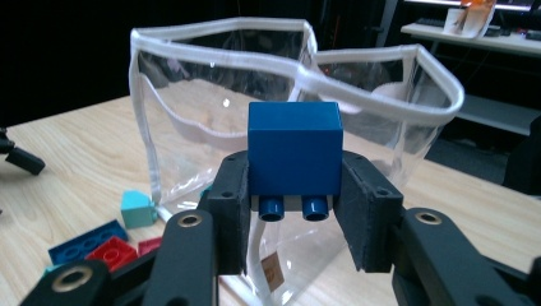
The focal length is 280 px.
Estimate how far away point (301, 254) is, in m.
0.301
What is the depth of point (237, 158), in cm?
10.0
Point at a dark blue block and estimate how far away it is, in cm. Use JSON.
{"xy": [68, 251], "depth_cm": 27.2}
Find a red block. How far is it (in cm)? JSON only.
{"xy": [115, 251], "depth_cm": 26.5}
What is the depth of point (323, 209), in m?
0.096
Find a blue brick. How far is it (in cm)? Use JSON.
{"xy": [139, 214], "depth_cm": 30.6}
